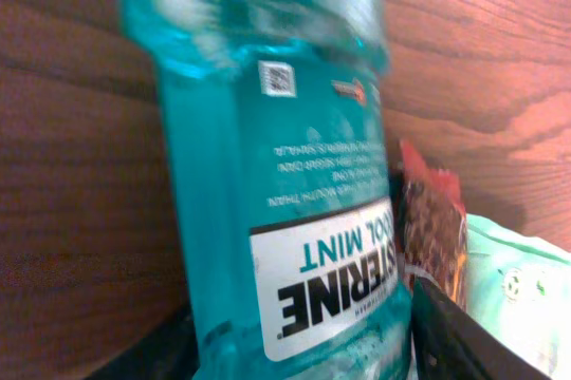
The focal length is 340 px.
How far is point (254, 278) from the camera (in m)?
0.061
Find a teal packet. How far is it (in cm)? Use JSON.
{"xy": [529, 284], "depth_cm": 14.2}
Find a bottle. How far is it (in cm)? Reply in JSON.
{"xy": [271, 64], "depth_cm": 6.4}
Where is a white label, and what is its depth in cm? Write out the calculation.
Pixel: (325, 260)
Endpoints: (312, 222), (342, 331)
Size in pixels = √((342 − 312)² + (331 − 222)²) = 113 px
Real size ≈ 2.2 cm
Depth = focal length × real size / size in pixels = 340 × 2.2 / 113 = 6.6 cm
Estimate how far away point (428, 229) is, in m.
0.123
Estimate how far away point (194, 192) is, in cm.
6.2
